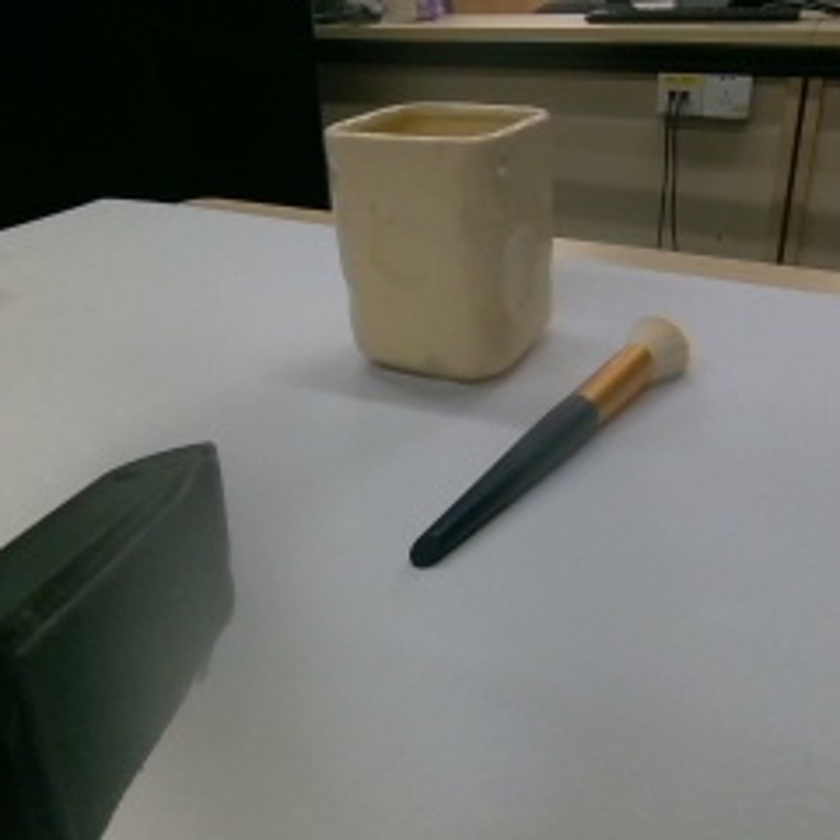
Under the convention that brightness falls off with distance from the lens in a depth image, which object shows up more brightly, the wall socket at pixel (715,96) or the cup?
the cup

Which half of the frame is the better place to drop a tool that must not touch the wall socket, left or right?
left

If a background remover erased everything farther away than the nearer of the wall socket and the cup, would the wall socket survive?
no

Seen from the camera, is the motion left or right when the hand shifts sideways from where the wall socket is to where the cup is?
left

